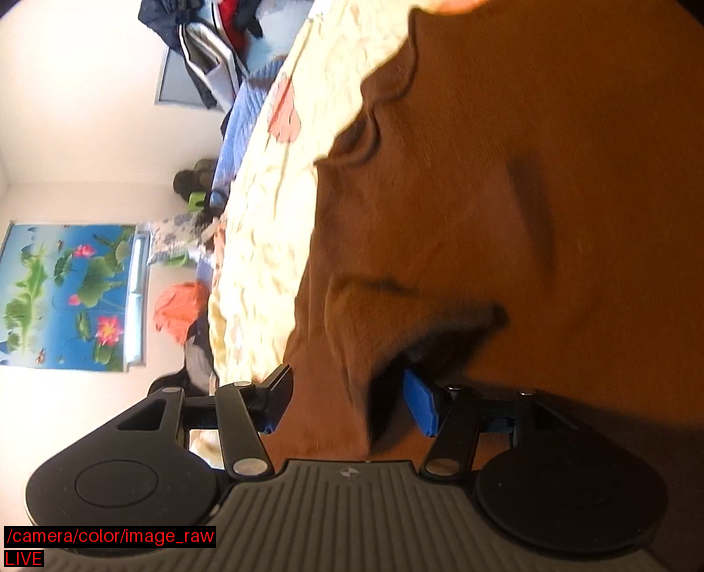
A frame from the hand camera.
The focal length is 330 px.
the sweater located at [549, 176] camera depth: 101 millimeters
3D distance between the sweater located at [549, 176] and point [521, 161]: 15 millimeters
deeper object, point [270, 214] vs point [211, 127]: Point [211, 127]
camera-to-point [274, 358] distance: 390 millimeters
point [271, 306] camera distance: 396 millimeters
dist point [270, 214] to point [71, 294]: 2459 millimeters
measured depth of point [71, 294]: 1818 millimeters
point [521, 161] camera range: 111 millimeters
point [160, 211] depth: 2465 millimeters
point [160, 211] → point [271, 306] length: 2692 millimeters
